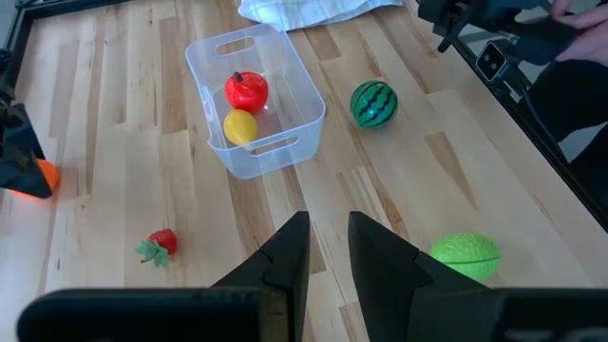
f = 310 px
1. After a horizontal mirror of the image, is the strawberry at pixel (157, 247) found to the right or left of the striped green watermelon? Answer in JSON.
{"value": "right"}
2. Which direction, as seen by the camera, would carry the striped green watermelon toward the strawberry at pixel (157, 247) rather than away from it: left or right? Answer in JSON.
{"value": "left"}
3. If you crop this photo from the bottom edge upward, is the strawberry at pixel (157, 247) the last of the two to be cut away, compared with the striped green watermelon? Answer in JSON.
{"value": "no"}
